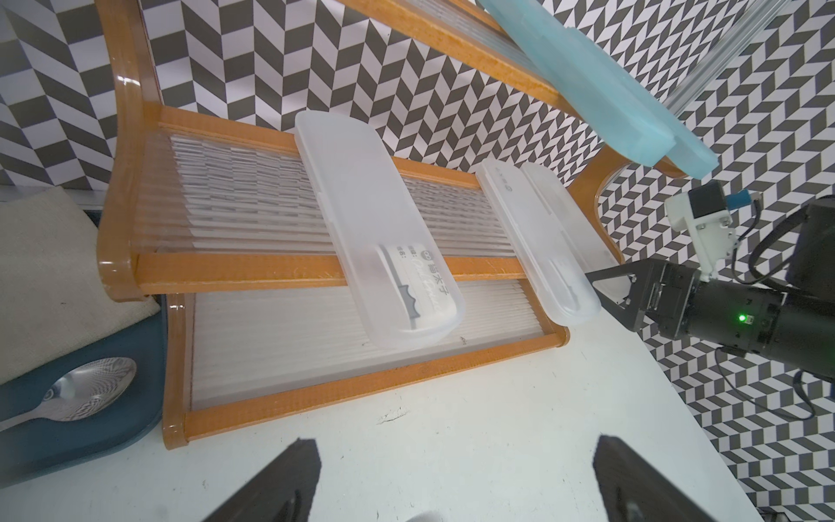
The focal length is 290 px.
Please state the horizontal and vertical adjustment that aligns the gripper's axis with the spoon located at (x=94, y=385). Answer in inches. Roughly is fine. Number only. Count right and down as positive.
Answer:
(-10, 3)
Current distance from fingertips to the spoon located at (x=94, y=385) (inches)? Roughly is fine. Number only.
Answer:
11
